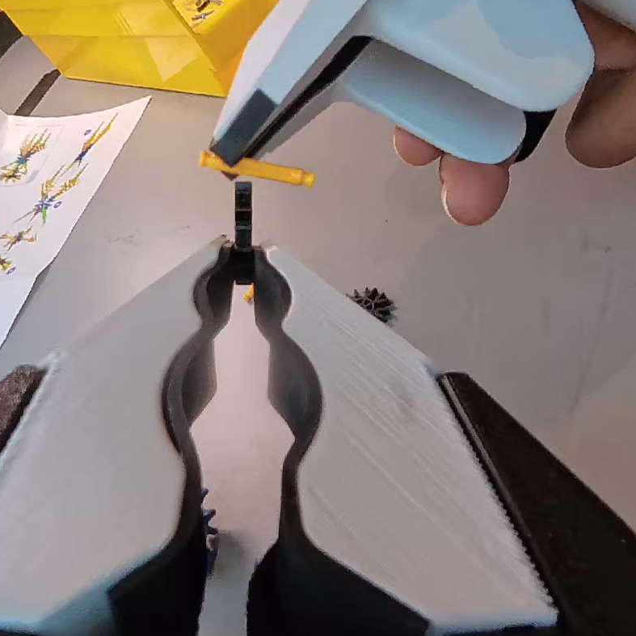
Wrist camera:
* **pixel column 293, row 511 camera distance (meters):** 0.075
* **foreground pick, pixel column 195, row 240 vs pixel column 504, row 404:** pixel column 504, row 404
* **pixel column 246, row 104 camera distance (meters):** 0.133
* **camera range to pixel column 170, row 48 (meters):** 0.417
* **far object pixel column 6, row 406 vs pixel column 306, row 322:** pixel column 306, row 322
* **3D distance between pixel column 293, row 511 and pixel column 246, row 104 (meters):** 0.089
